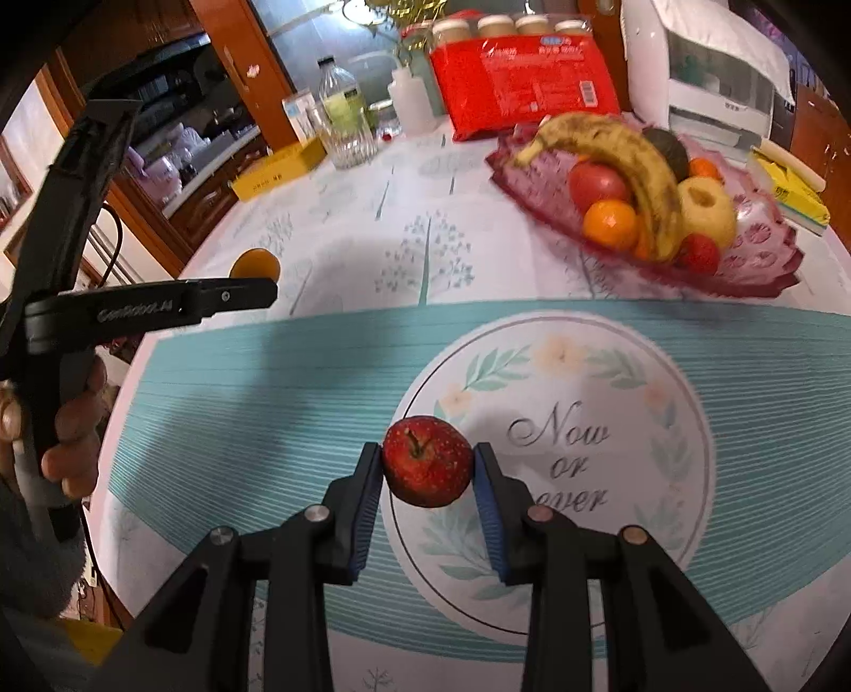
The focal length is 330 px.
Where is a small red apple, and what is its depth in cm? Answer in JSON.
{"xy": [427, 461], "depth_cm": 10.5}
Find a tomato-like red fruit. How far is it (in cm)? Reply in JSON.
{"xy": [596, 183], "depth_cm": 19.3}
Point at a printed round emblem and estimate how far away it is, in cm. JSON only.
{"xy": [553, 469], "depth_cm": 16.1}
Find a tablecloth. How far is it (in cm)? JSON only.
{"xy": [330, 255], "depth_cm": 31.3}
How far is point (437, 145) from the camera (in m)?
0.408
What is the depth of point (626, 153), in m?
0.154
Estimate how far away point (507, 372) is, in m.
0.198
